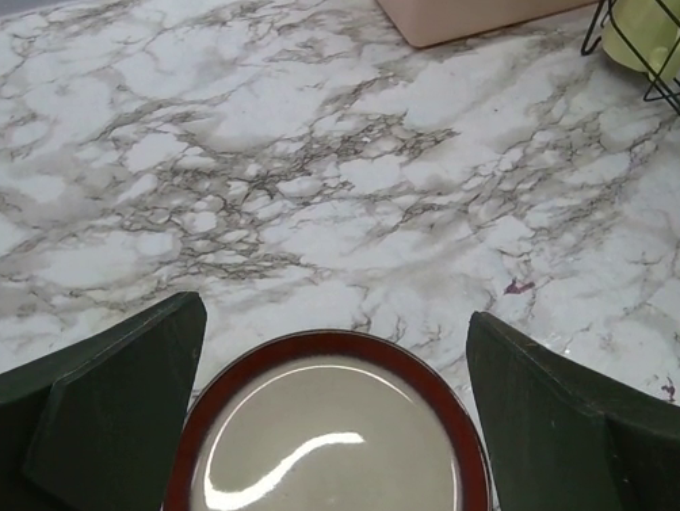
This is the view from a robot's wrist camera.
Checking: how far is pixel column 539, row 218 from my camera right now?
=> 468 millimeters
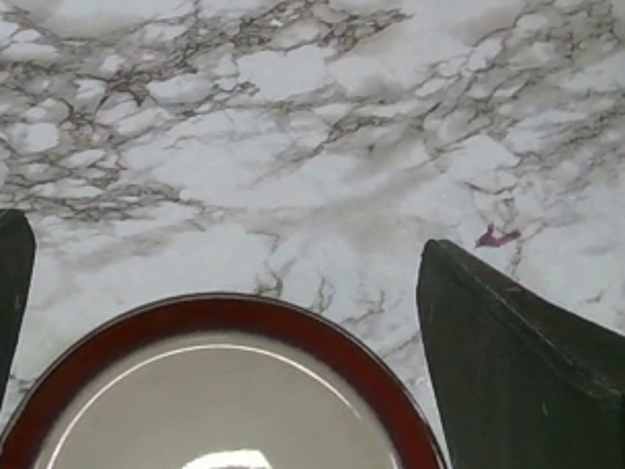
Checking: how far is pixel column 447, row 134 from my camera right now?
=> 497 millimeters
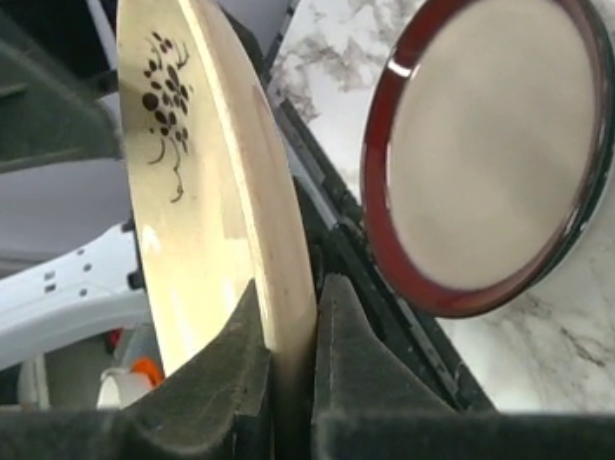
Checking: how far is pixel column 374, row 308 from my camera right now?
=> 490 millimeters
